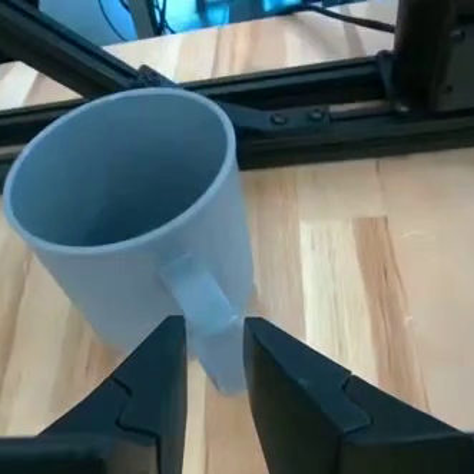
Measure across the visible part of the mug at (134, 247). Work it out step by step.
True span: about 7.7 cm
Endpoints: (40, 261), (247, 232)
Span in the image = sqrt((247 - 40)^2 + (261 - 232)^2) = 209 px
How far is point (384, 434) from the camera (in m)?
0.06
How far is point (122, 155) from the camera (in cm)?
20.4
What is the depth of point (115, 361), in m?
0.22
